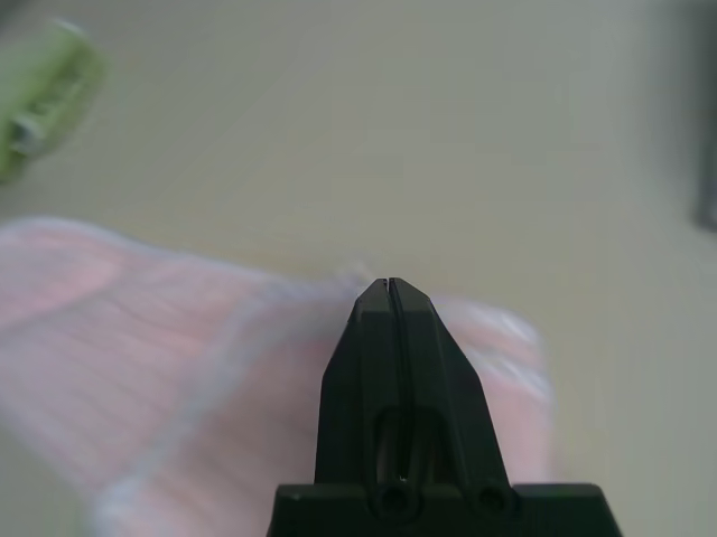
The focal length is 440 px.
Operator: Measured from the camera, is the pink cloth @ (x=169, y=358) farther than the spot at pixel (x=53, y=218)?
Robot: nope
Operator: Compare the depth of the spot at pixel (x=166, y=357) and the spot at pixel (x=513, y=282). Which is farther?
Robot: the spot at pixel (x=166, y=357)
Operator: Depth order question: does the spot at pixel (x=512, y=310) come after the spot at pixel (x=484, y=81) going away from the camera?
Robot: nope
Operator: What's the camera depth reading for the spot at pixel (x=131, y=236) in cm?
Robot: 27.2 cm
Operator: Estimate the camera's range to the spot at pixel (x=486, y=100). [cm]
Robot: 23.7 cm
